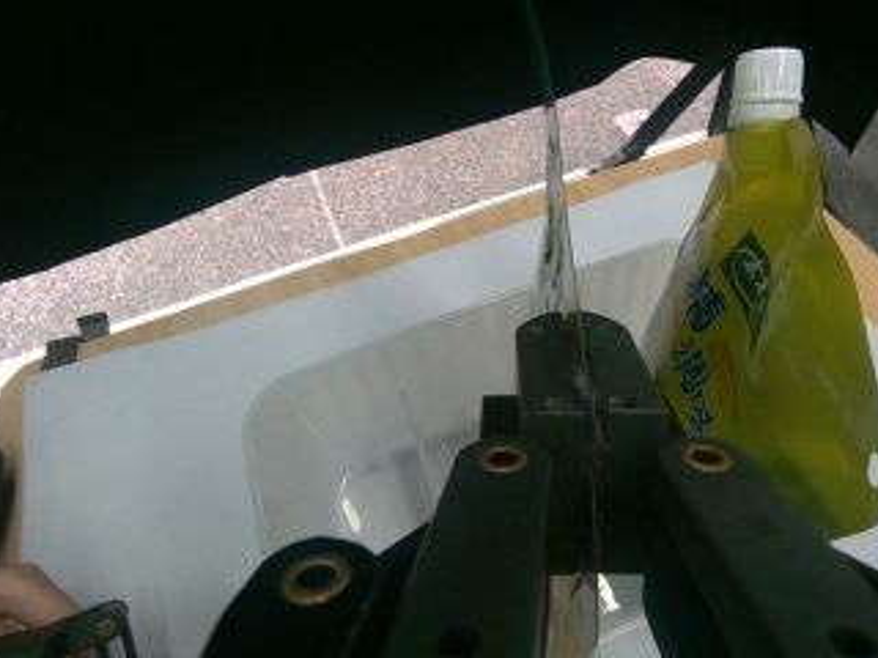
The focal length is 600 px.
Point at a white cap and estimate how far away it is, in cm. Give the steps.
Pixel: (769, 69)
Edges: (765, 50), (765, 122)
Size in the image = 122 − 50 = 72 px
True size ≈ 2.1 cm
Distance from the camera = focal length × true size ÷ size in the image = 600 × 2.1 ÷ 72 = 17.5 cm
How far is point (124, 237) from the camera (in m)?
1.161
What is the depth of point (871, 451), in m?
0.125
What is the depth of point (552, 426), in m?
0.080
